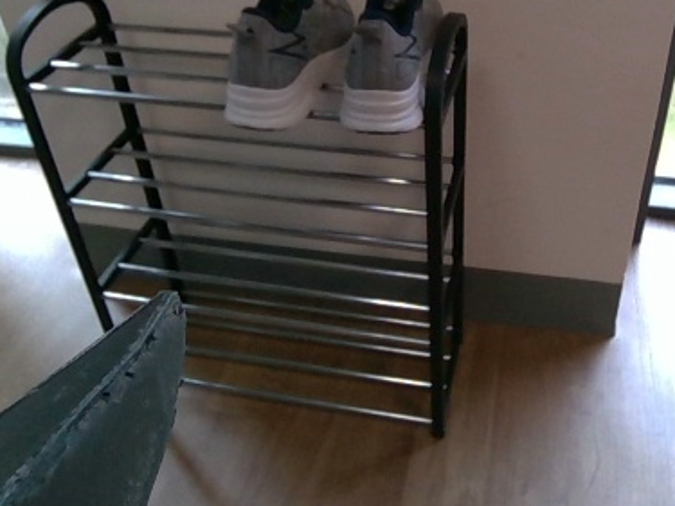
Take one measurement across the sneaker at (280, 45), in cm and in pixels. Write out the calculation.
Physical span ≈ 10.0 cm
Edges: (243, 12), (322, 83)
Span in the image = √((322 − 243)² + (83 − 12)²) = 106 px
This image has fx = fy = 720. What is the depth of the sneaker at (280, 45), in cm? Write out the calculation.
Distance from the camera = focal length × physical span / span in the image = 720 × 10.0 / 106 = 67.9 cm
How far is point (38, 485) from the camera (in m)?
0.07
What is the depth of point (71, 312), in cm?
130.4
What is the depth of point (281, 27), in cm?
67.2
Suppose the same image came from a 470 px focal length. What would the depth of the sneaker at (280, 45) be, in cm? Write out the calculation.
Distance from the camera = focal length × physical span / span in the image = 470 × 10.0 / 106 = 44.3 cm
